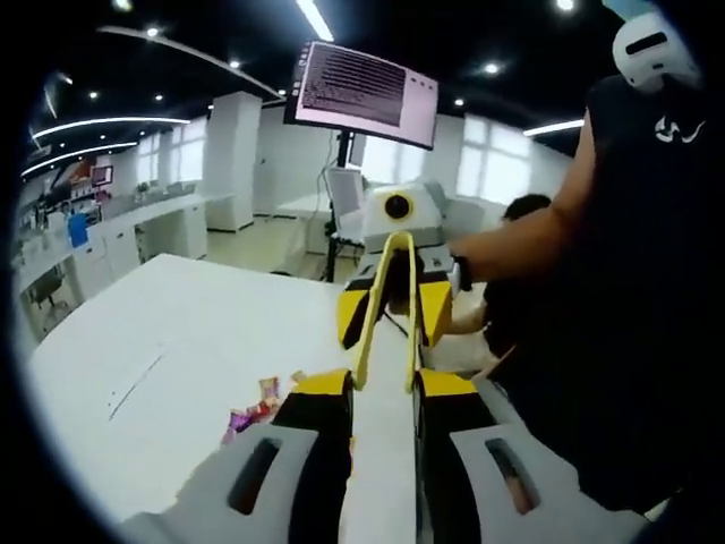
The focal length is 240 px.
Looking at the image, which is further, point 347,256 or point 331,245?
point 347,256

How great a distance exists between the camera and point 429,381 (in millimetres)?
95

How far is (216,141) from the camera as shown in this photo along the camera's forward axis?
3.144 m

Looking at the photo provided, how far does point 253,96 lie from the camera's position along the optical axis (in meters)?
3.133

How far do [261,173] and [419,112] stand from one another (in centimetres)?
438.7

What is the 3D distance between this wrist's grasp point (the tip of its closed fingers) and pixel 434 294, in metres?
0.057

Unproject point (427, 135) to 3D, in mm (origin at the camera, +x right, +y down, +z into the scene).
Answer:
(205, -558, 868)

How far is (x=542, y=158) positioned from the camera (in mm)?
3629

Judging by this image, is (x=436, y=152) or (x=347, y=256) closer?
(x=347, y=256)

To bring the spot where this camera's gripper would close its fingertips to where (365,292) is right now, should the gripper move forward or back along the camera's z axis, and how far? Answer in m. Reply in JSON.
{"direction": "forward", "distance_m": 0.037}

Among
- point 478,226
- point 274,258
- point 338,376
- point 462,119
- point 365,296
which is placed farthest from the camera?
point 462,119

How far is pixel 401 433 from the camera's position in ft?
1.128

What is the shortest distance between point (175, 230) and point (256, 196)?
2.368 m

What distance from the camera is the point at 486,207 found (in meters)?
3.987

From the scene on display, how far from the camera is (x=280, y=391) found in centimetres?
39.0

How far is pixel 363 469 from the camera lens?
271 millimetres

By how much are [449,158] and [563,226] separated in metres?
4.267

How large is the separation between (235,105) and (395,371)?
472.7 centimetres

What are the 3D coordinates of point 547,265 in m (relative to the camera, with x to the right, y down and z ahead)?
(0.226, -0.006, 0.261)

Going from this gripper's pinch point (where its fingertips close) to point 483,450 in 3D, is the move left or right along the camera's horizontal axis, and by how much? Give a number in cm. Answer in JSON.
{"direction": "right", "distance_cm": 3.3}

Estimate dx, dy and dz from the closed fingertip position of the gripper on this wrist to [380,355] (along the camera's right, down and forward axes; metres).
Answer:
(0.007, 0.147, 0.406)

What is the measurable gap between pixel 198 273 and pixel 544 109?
190.97 inches

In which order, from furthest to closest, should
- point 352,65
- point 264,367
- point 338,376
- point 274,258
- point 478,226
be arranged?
point 478,226, point 274,258, point 352,65, point 264,367, point 338,376

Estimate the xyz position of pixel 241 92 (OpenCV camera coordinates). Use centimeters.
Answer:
(-241.7, -314.4, 283.3)

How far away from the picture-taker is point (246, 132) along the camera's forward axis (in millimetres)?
3335

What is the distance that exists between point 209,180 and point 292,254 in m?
2.519

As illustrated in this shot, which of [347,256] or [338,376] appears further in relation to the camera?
[347,256]
